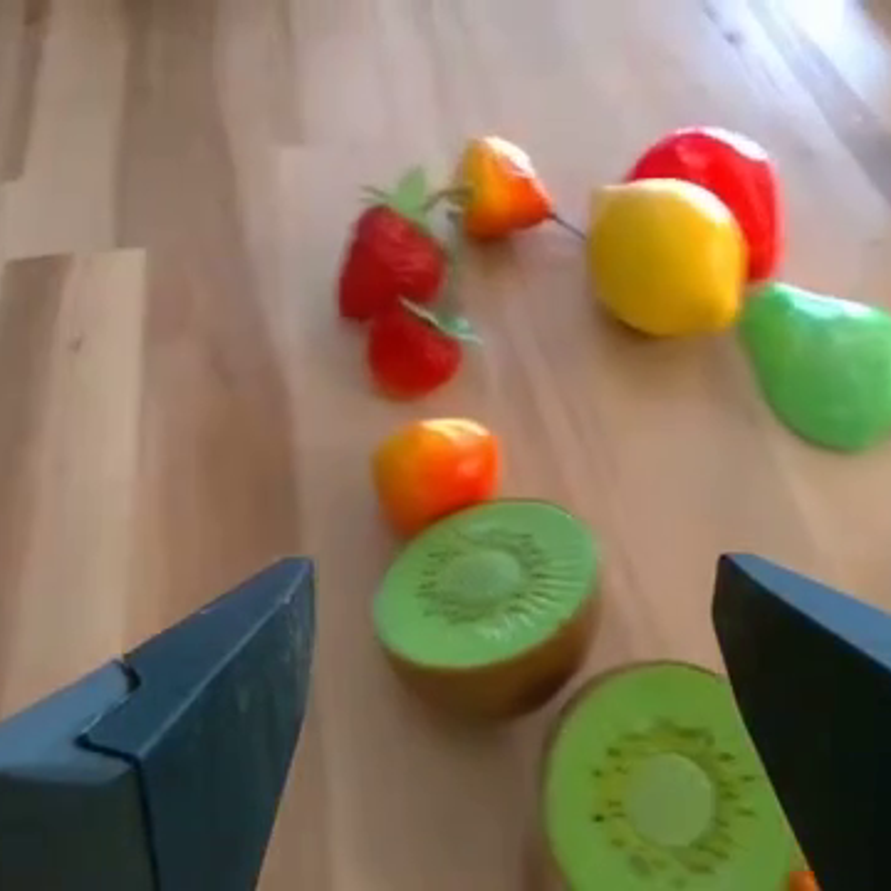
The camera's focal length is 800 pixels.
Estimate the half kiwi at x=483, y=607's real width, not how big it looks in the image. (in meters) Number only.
0.046
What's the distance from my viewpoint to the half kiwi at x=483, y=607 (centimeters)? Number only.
16.4
